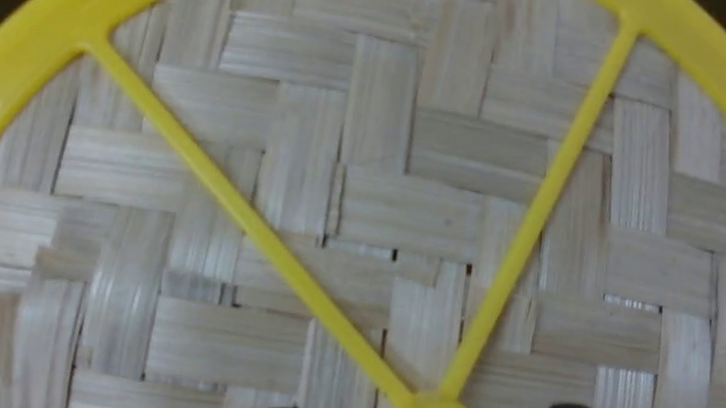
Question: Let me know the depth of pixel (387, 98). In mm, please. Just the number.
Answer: 157

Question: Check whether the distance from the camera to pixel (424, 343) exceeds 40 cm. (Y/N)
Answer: N.

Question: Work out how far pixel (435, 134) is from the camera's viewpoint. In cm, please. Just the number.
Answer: 15.7

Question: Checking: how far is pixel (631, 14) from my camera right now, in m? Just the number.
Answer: 0.167

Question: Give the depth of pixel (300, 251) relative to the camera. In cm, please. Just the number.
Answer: 15.0

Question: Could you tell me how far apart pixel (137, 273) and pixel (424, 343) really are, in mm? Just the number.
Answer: 52

